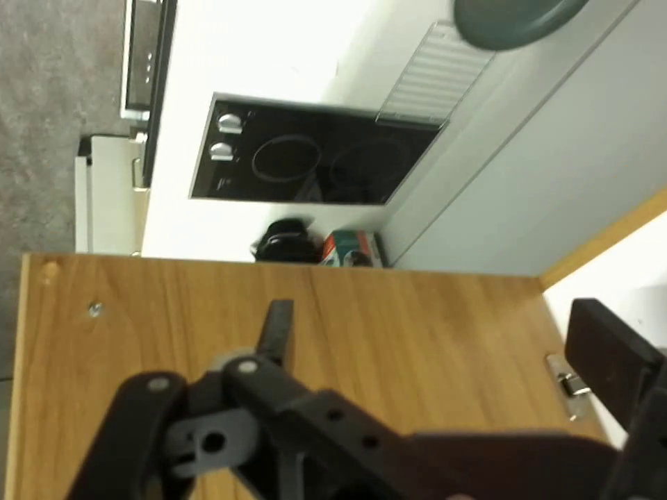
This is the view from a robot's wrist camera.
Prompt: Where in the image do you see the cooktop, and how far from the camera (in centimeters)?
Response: (322, 153), 112.2 centimeters

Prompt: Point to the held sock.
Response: I can't spot any held sock.

